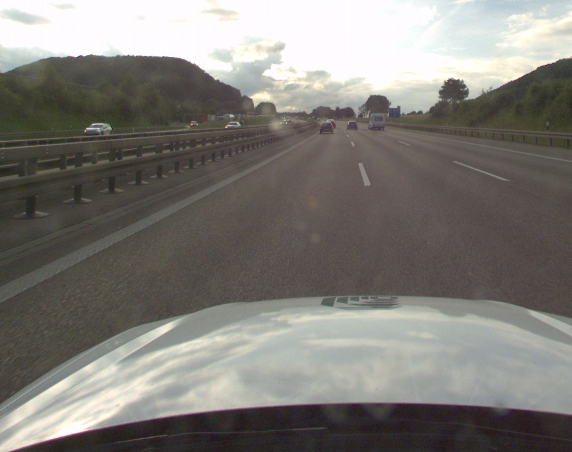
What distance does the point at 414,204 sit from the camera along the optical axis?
8239mm

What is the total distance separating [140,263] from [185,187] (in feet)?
20.3

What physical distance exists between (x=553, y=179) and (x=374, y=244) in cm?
741

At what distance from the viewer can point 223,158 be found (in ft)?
63.3

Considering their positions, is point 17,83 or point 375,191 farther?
point 17,83

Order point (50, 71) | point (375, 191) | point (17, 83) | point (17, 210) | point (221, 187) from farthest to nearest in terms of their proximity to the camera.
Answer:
point (50, 71), point (17, 83), point (221, 187), point (375, 191), point (17, 210)

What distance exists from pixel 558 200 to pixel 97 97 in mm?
84603

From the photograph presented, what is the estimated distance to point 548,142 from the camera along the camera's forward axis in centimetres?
2501

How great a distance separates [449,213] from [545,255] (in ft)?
8.06

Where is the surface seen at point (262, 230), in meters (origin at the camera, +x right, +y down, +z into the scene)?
(-0.29, 0.04, 6.90)

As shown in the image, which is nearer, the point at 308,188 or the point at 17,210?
the point at 17,210

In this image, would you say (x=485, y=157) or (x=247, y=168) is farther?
(x=485, y=157)

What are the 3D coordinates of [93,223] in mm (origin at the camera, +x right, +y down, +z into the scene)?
(-2863, -102, 7880)

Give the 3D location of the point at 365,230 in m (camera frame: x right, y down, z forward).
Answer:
(1.11, 0.06, 6.54)

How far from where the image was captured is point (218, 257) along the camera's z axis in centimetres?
564

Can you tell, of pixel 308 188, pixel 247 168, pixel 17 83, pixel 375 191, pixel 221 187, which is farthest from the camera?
pixel 17 83

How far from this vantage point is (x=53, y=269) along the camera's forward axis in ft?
18.0

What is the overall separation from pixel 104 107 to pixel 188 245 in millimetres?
82285

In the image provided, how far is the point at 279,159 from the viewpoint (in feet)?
62.6

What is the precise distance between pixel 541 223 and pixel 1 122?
56.8 metres

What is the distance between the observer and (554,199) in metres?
8.11

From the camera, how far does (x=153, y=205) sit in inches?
368

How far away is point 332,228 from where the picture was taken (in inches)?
265
